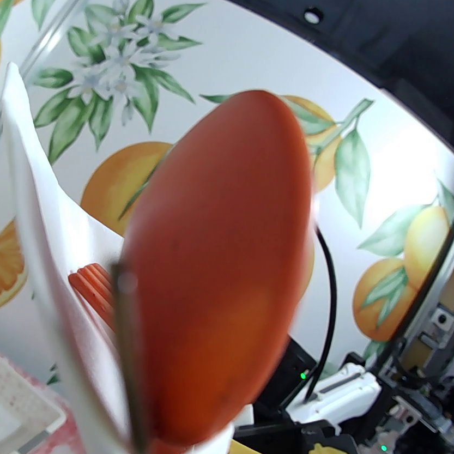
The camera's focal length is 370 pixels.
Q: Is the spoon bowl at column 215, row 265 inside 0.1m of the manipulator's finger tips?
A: Yes.
